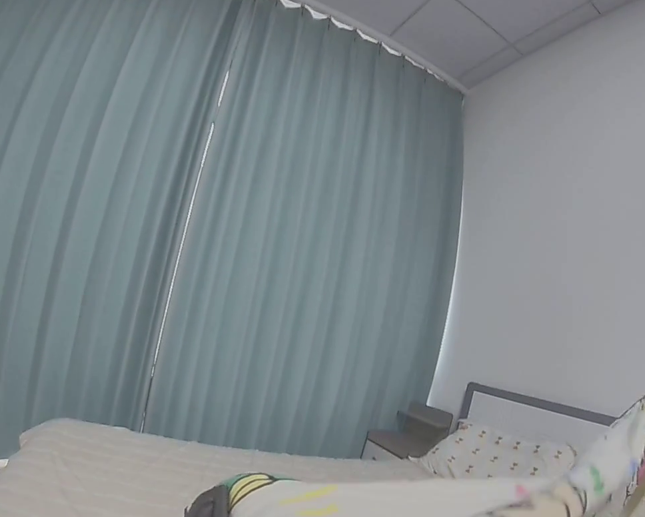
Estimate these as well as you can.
<question>What depth would a depth sensor at the camera report for the surface at (280, 391)?
[A] 1.02 meters
[B] 1.63 meters</question>
<answer>[B]</answer>
<question>What depth would a depth sensor at the camera report for the surface at (78, 418)?
[A] 2.25 meters
[B] 3.16 meters
[C] 1.15 meters
[D] 1.61 meters</question>
<answer>[C]</answer>
<question>What depth would a depth sensor at the camera report for the surface at (407, 467)?
[A] 4.76 meters
[B] 2.64 meters
[C] 0.81 meters
[D] 1.46 meters</question>
<answer>[D]</answer>
<question>What depth would a depth sensor at the camera report for the surface at (56, 395)?
[A] 0.56 meters
[B] 1.12 meters
[C] 0.28 meters
[D] 0.14 meters</question>
<answer>[B]</answer>
<question>What depth would a depth sensor at the camera report for the surface at (155, 404)?
[A] 1.32 meters
[B] 3.84 meters
[C] 2.26 meters</question>
<answer>[A]</answer>
<question>What depth would a depth sensor at the camera report for the surface at (204, 426)?
[A] 13.79 meters
[B] 3.03 meters
[C] 6.46 meters
[D] 1.42 meters</question>
<answer>[D]</answer>
